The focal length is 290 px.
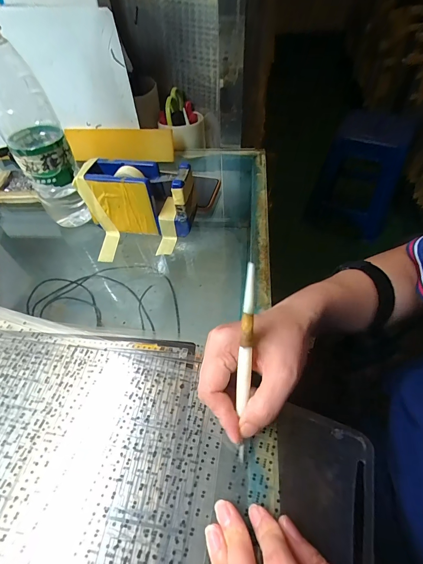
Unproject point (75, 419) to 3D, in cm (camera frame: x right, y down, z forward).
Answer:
(-11.5, 11.6, 24.7)

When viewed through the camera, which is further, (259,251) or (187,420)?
(259,251)

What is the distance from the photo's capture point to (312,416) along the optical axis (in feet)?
0.812

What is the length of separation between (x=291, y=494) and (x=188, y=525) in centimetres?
7.6

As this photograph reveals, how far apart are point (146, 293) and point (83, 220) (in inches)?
6.92

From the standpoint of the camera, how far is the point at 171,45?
50.9 centimetres

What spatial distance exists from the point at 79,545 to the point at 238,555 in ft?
0.357

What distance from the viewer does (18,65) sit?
0.970 ft

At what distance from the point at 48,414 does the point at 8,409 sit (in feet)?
0.125

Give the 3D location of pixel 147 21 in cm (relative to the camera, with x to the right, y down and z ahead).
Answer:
(-11.0, -44.5, 49.8)

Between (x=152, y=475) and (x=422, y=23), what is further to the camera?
(x=422, y=23)

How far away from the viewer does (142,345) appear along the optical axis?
287mm

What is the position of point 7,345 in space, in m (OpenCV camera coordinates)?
(-0.206, 0.064, 0.296)

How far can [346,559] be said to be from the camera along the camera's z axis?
19.3 cm

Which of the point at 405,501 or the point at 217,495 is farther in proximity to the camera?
the point at 405,501

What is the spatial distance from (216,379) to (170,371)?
0.069 meters

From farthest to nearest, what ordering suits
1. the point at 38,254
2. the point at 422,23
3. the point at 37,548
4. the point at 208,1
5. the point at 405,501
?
the point at 422,23, the point at 38,254, the point at 208,1, the point at 405,501, the point at 37,548

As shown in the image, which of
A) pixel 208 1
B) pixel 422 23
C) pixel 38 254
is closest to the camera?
pixel 208 1

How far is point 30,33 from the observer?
1.304 ft

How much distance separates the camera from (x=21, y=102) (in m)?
0.325

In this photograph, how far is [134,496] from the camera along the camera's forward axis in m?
0.213

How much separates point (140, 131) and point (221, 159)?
5.66 inches

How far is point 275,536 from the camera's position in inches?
7.08
